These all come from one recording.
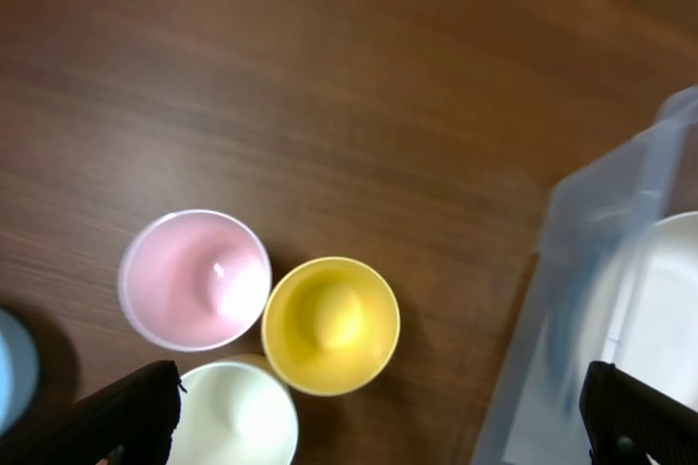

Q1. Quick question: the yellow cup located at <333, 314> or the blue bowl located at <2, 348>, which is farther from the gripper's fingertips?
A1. blue bowl

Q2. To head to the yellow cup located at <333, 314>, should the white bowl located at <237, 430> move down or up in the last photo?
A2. up

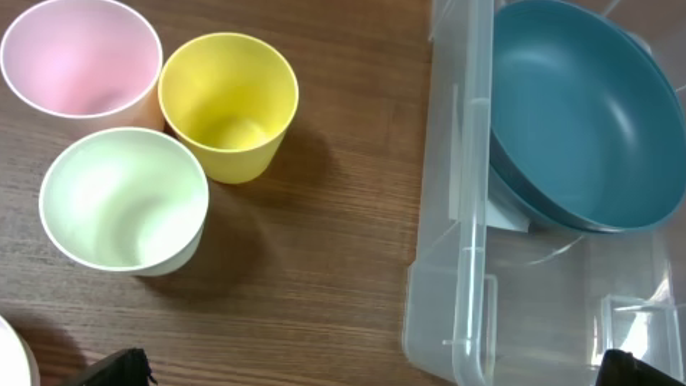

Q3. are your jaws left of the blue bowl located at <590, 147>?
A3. yes

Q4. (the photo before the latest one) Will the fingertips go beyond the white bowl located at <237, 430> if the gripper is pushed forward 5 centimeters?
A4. no

